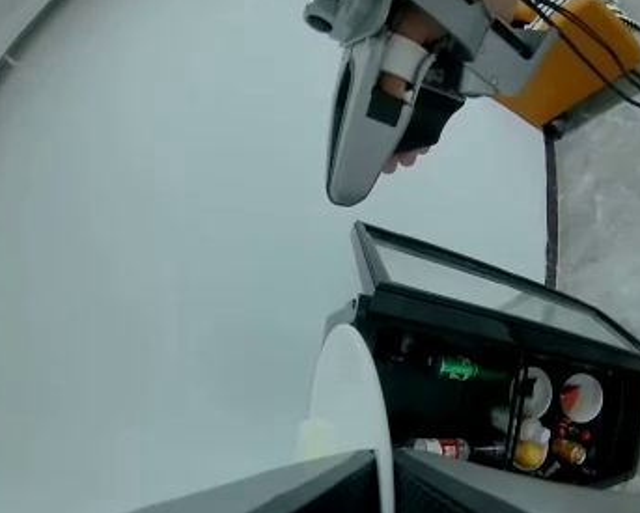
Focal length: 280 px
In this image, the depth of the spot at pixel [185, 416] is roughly 68.0 cm.
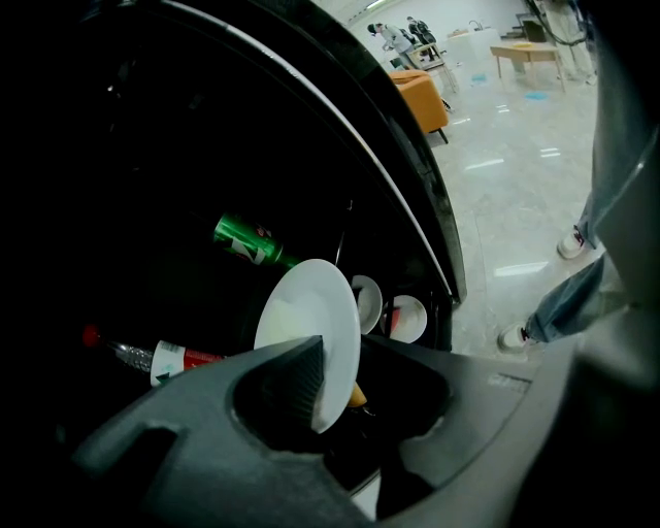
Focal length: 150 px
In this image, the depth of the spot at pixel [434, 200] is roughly 17.9 cm.
